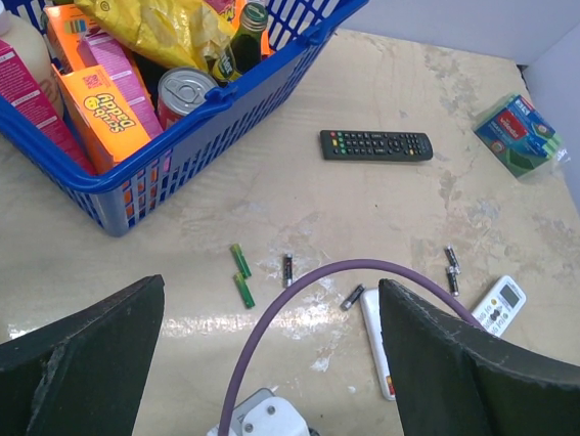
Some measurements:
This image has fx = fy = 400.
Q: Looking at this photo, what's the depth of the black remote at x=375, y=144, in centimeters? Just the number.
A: 60.7
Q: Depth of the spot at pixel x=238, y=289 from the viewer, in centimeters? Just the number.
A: 47.5
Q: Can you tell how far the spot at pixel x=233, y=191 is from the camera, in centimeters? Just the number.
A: 52.4
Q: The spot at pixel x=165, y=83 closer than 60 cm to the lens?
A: yes
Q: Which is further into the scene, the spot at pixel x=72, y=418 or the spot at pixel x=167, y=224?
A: spot at pixel x=167, y=224
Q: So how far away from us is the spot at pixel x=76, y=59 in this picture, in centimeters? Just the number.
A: 43.6
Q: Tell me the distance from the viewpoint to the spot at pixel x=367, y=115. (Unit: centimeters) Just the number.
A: 65.4
